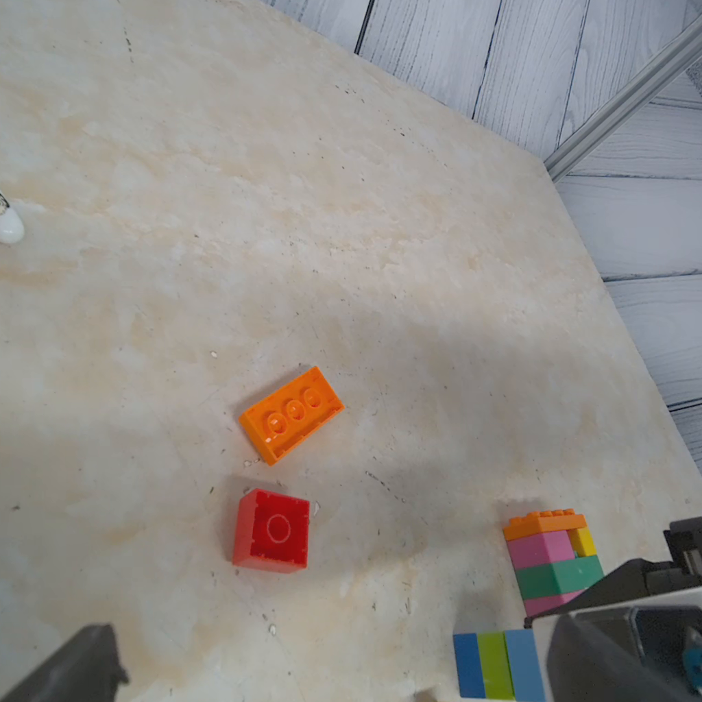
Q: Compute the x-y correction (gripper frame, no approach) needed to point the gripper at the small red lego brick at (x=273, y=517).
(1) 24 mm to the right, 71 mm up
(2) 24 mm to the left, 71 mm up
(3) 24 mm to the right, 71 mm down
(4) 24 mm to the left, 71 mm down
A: 4
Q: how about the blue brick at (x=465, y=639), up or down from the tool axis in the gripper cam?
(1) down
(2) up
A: 1
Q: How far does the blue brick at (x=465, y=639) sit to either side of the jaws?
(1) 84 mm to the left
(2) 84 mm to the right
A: 2
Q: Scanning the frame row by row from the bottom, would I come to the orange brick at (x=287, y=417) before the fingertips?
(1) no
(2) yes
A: 1
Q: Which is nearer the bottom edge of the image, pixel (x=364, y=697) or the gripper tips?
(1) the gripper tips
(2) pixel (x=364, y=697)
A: 2
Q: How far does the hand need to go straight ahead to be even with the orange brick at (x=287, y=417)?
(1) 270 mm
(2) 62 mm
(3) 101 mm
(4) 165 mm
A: 4
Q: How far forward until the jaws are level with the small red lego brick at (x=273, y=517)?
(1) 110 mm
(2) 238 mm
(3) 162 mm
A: 1
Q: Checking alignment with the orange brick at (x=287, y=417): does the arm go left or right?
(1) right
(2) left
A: 2
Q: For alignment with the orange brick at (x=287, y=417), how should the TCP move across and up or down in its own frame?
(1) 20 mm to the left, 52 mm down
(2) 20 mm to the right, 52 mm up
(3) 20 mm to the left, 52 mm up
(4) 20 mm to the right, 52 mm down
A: 1
